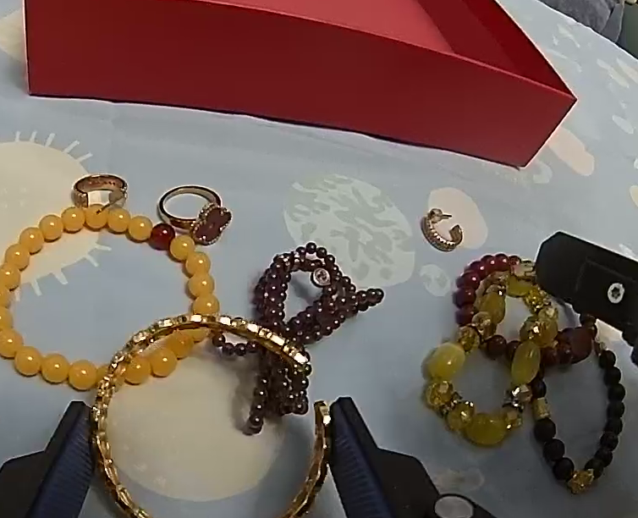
which one is more distant pixel (1, 480) or pixel (14, 37) Pixel (14, 37) is further away.
Which has more distance from the camera: pixel (137, 305) or pixel (470, 380)? Farther: pixel (470, 380)
Give me the range from the camera to pixel (502, 166). About 25.5 cm.
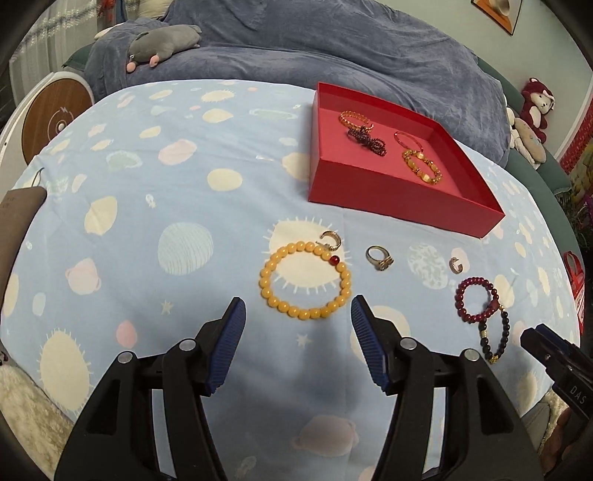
which one is more distant pixel (359, 110) or pixel (139, 238) Pixel (359, 110) is further away.
Which has more distance from the camera: pixel (310, 158) or pixel (214, 365)? Farther: pixel (310, 158)
Give me the range from the camera to pixel (295, 208). About 20.1 cm.
